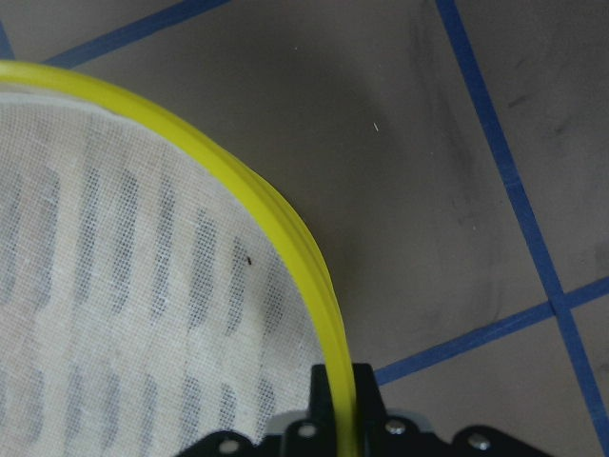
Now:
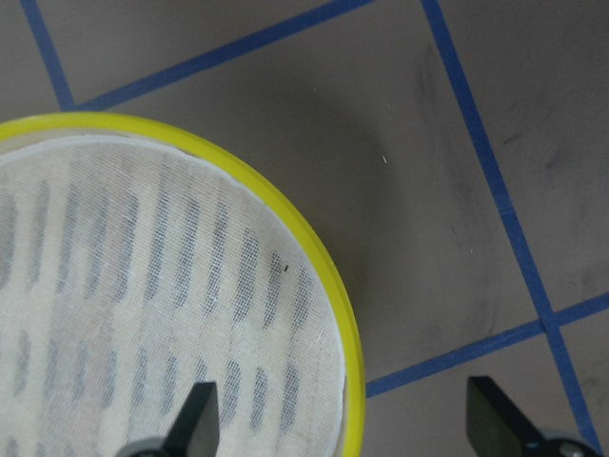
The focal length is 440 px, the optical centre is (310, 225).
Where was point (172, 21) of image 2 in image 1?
out of view
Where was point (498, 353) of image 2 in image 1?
[504, 342]
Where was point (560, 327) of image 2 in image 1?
[572, 310]
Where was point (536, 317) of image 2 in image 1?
[545, 299]
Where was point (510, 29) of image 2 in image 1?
out of view
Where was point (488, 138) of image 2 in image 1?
[489, 97]
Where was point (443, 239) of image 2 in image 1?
[441, 215]
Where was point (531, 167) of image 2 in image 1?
[538, 129]
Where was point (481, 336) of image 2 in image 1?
[485, 324]
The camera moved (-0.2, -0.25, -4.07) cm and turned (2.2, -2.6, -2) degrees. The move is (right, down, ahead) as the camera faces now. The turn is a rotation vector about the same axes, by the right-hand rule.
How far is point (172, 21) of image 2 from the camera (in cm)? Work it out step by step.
In image 1: out of view, so can't triangulate
Estimated depth ~ 28.1 cm
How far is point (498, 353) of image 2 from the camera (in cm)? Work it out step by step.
In image 1: (504, 342)
Lens distortion: small
Without the rotation = (504, 342) rotated by (-2.2, 2.6, 2) degrees = (526, 370)
Disparity in x = 526 - 498 = 28 px
Pixels from centre = 526 - 310 = 216 px
Depth = (focal length * move right - pixels from centre * move ahead) / disparity = (440 * (-0.2) - 216 * (-4.07)) / 28 = (-88 - (-879.12)) / 28 = 791.12 / 28 = 28.3 cm
